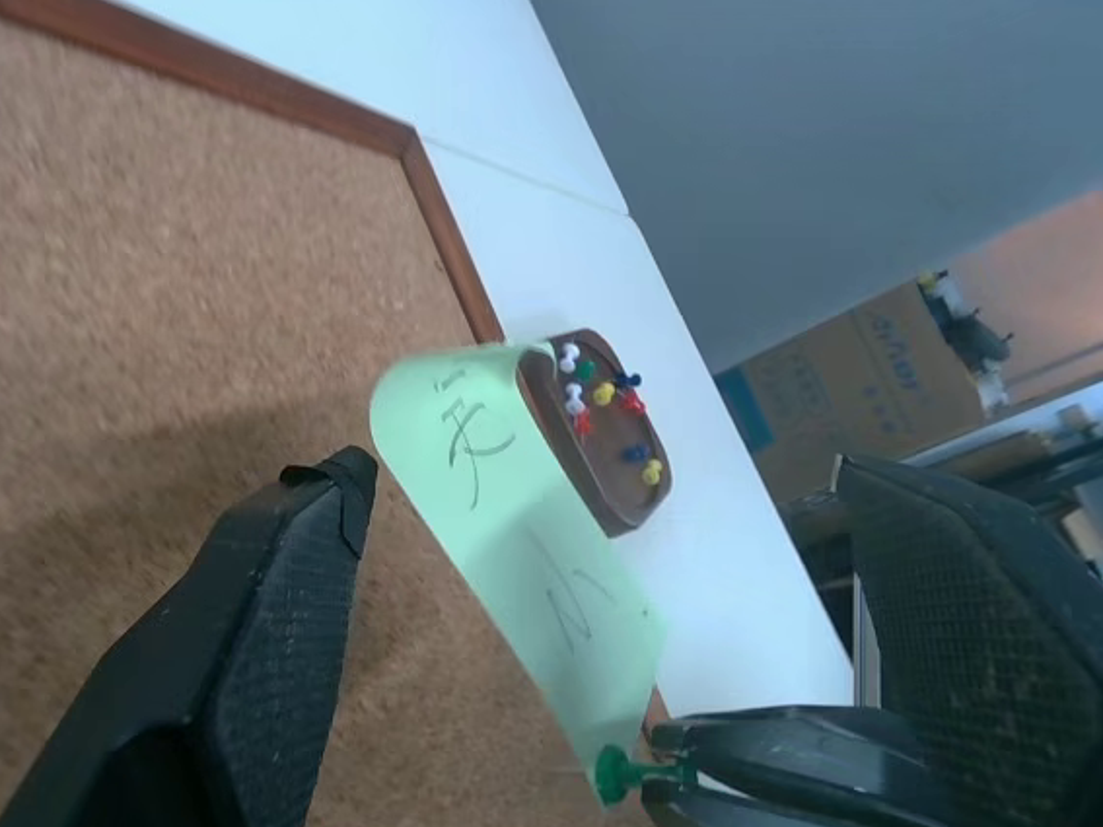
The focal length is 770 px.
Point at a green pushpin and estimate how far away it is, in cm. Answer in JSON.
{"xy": [617, 773], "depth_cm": 9.9}
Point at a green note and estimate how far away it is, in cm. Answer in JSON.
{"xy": [458, 438], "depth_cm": 12.9}
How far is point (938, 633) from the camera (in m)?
0.079
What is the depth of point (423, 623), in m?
0.187
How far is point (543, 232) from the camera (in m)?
0.403
